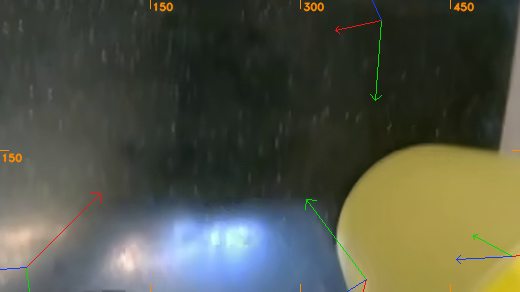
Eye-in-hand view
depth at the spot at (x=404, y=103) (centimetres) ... 15
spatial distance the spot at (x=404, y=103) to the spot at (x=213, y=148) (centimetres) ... 6
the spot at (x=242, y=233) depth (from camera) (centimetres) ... 15
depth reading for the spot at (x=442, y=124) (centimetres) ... 16
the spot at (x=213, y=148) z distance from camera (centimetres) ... 15
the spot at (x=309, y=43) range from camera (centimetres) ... 15
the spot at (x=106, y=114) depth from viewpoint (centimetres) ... 14
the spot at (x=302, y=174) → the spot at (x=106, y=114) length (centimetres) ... 6
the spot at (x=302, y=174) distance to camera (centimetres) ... 15
